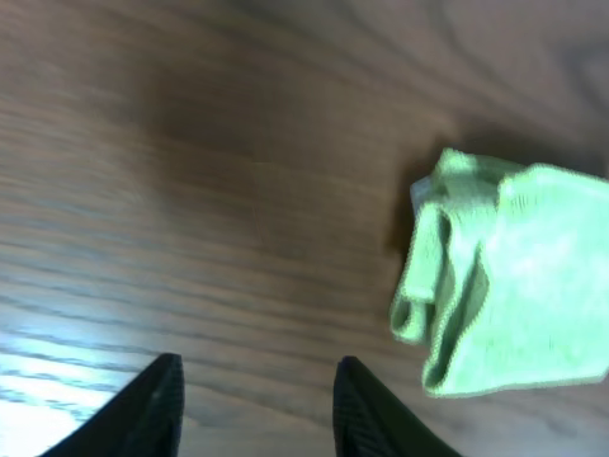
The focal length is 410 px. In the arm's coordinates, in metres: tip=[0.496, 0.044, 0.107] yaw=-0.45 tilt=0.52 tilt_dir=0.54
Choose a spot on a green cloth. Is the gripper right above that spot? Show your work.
Green cloth: at (533, 245)
Spot straight below the gripper: (184, 289)
Error right in the picture: about 0.172 m
Error up in the picture: about 0.023 m
Picture right, in the arm's axes = (cos(yaw), sin(yaw)) = (cos(-0.45), sin(-0.45)) = (0.900, -0.435)
Picture up, in the arm's axes = (-sin(yaw), cos(yaw)) = (0.435, 0.900)
Move = error right * picture right + error up * picture up = 0.172 * (0.900, -0.435) + 0.023 * (0.435, 0.900) = (0.165, -0.054) m
New position = tip + move = (0.496, 0.044) + (0.165, -0.054) = (0.661, -0.010) m
Length of the move = sqrt(0.165^2 + (-0.054)^2) = 0.174 m
Lined up (within 0.02 m)? 0.174 >= 0.02, so no
